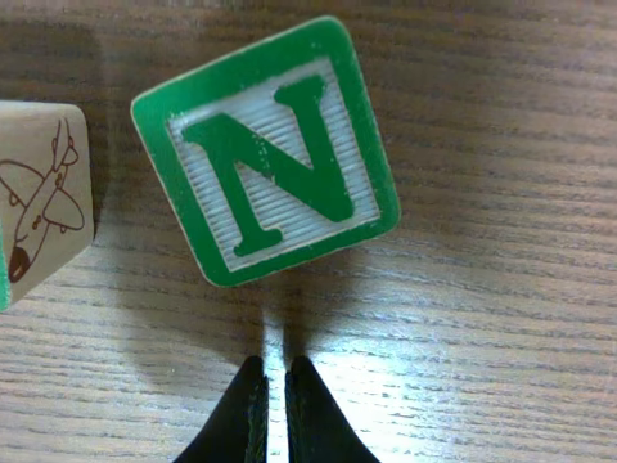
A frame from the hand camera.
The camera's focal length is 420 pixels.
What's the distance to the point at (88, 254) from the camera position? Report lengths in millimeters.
90
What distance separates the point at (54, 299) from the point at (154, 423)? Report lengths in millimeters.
41
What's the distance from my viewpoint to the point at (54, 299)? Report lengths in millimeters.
93
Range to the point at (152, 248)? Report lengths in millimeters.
90
